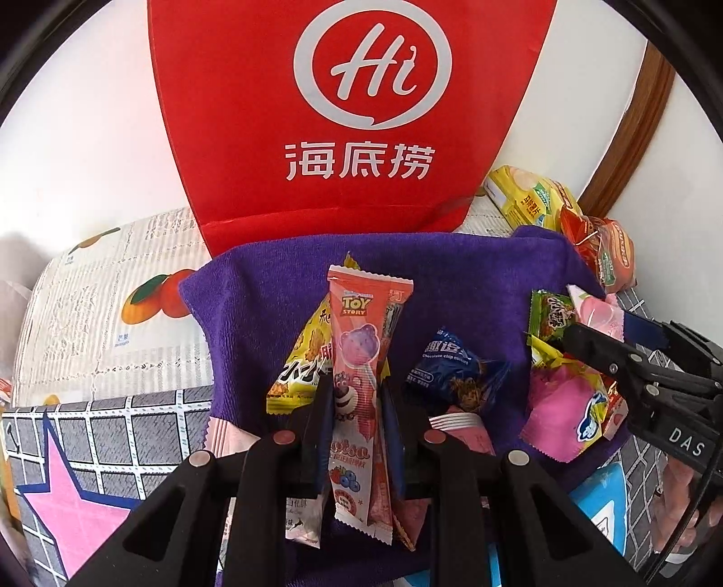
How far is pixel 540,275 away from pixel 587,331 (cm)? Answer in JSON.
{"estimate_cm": 14.4}
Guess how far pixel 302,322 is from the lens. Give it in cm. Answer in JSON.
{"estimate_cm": 17.7}
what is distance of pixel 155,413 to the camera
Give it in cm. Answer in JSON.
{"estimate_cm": 13.6}
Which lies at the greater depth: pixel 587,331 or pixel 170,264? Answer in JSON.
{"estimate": "pixel 170,264"}
